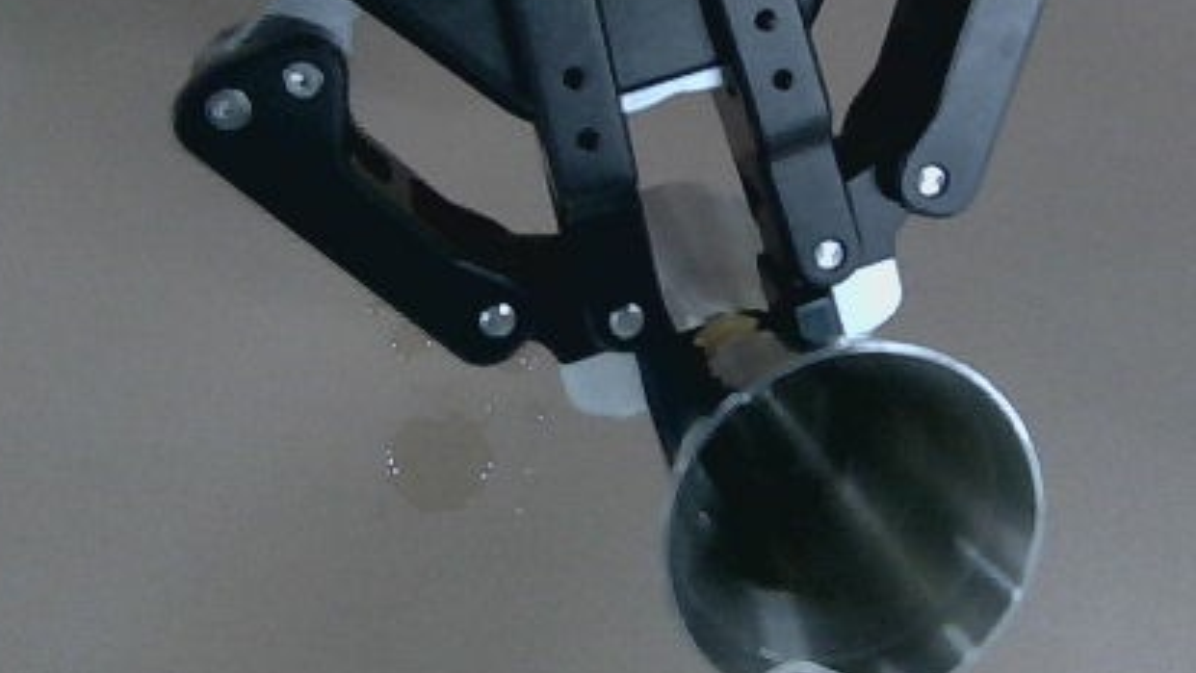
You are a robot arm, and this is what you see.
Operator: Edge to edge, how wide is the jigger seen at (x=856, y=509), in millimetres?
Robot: That'd be about 46 millimeters.
